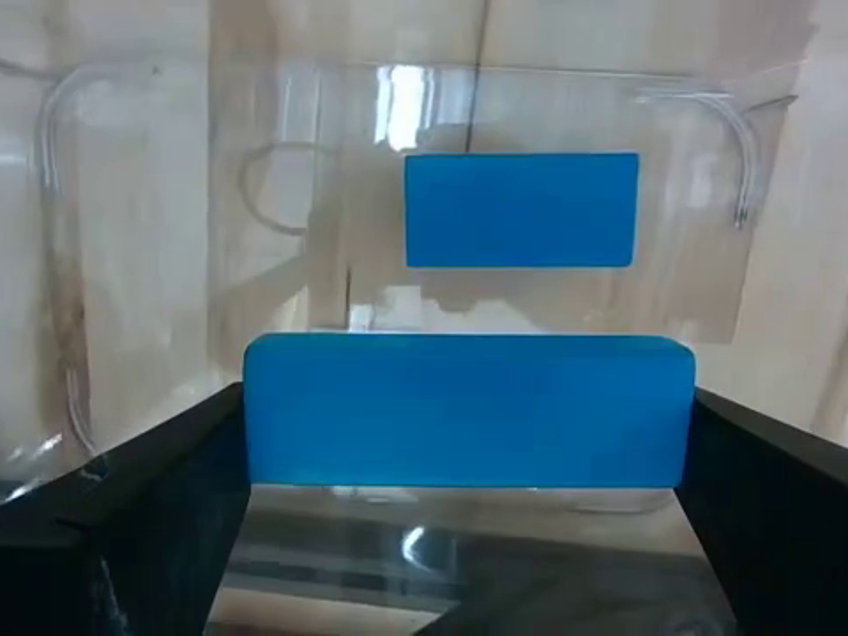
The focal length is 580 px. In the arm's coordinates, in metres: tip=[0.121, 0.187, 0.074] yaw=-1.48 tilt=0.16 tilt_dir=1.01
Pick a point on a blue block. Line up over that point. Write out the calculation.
Blue block: at (469, 410)
Spot straight below the gripper: (474, 410)
Error right in the picture ≈ 0.000 m
Error up in the picture ≈ 0.006 m
Picture right, in the arm's axes = (cos(yaw), sin(yaw)) = (cos(-1.48), sin(-1.48)) = (0.091, -0.996)
Picture up, in the arm's axes = (-sin(yaw), cos(yaw)) = (0.996, 0.091)
Move = error right × picture right + error up × picture up = 0.000 × (0.091, -0.996) + 0.006 × (0.996, 0.091) = (0.006, 0.001) m
Goal = tip + move = (0.121, 0.187) + (0.006, 0.001) = (0.127, 0.188) m
Length of the move = √(0.006² + 0.001²) = 0.006 m
Lined up before moving (within 0.02 m)? 0.006 < 0.02, so yes
